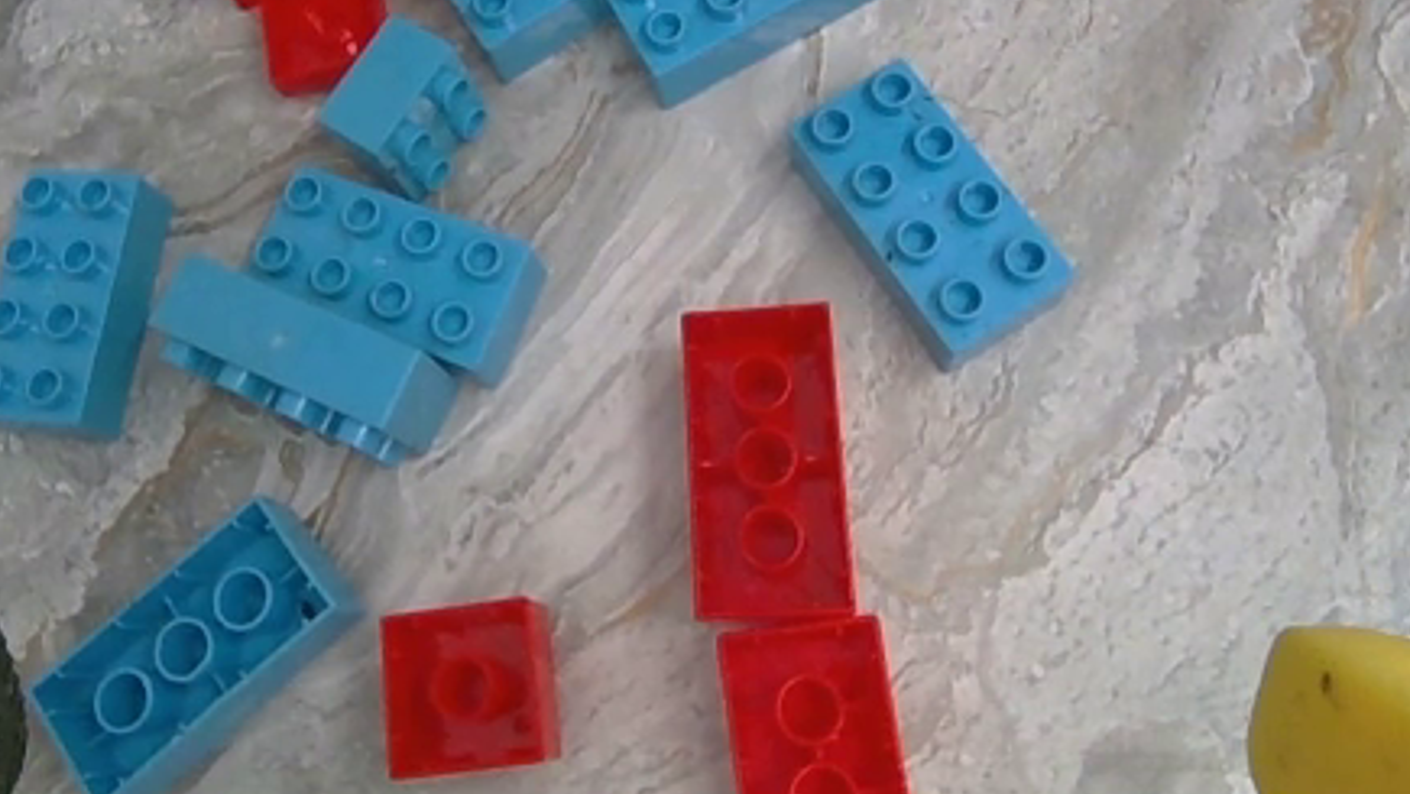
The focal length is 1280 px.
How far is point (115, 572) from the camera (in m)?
0.298
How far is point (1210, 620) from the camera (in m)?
0.255
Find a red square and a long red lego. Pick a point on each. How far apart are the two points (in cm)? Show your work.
Red square: at (468, 665), depth ~ 25.7 cm
Long red lego: at (821, 772), depth ~ 24.0 cm
Offset in the image plane ~ 7.0 cm
Depth offset = 25.7 - 24.0 = 1.7 cm
Distance = sqrt(offset in the image plane**2 + depth offset**2) = sqrt(7.0**2 + 1.7**2) = 7.2 cm
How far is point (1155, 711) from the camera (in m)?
0.251
